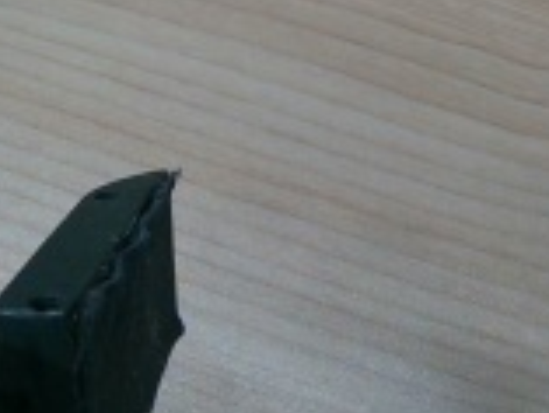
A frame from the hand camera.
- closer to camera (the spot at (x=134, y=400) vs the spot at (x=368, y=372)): the spot at (x=134, y=400)
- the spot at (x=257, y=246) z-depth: 5.5 inches
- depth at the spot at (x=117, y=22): 6.6 inches
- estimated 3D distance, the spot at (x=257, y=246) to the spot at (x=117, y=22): 2.5 inches
